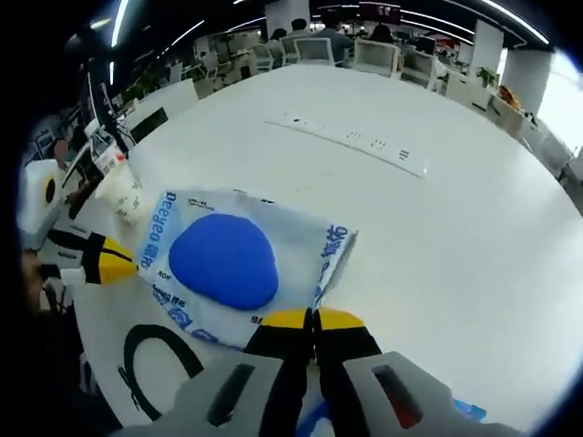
Operator: Pick the farther one: the point at (250, 147) or the point at (159, 237).
Robot: The point at (250, 147).
Operator: Pick the farther one: the point at (273, 244) or the point at (349, 325).
Robot: The point at (273, 244).
Operator: Determine whether the point at (401, 269) is located at a distance greater than 9.5 centimetres from the camera.
Robot: Yes.
Operator: How much distance lies between the point at (250, 147) and the point at (247, 269), point to point?
Robot: About 21.9 centimetres.
Operator: Estimate how far from the lens the point at (300, 228) is.
Robot: About 15.9 centimetres.
Operator: What's the distance to the point at (247, 269) from the camera position?
Robot: About 14.2 centimetres.
